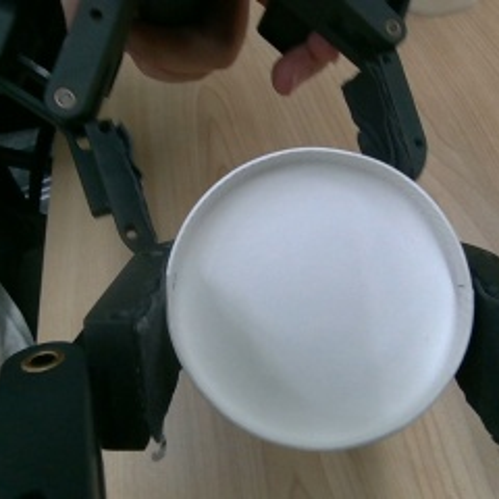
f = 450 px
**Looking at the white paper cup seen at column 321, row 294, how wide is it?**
5.3 cm

